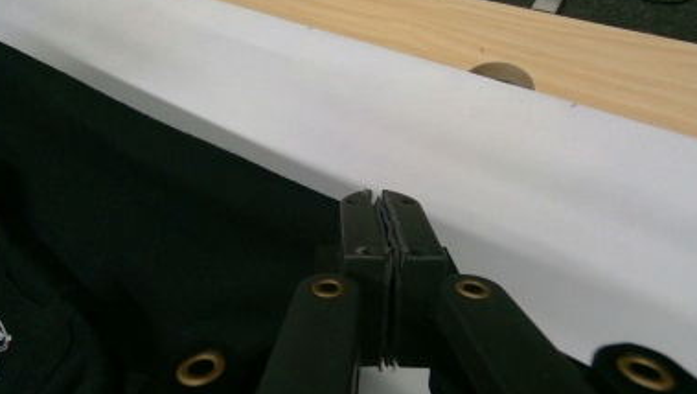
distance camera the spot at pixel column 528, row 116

245 mm

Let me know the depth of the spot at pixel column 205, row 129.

283 mm

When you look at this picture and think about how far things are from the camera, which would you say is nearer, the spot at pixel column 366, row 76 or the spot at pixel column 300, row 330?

the spot at pixel column 300, row 330

